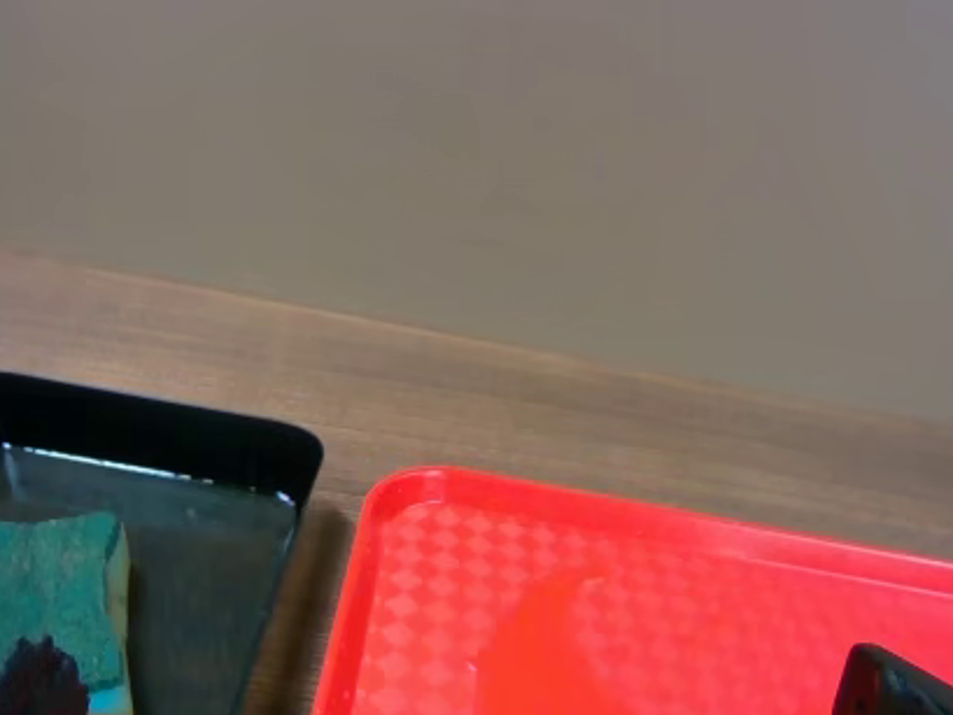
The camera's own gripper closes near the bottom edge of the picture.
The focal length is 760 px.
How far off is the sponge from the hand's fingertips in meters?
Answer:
It's 0.229 metres.
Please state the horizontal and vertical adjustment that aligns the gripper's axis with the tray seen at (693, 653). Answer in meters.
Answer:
It's 0.109 metres to the right and 0.180 metres down in the gripper's frame.
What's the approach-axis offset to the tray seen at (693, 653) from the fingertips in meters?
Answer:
Approximately 0.198 metres.
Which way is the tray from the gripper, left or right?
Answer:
Easy: right.
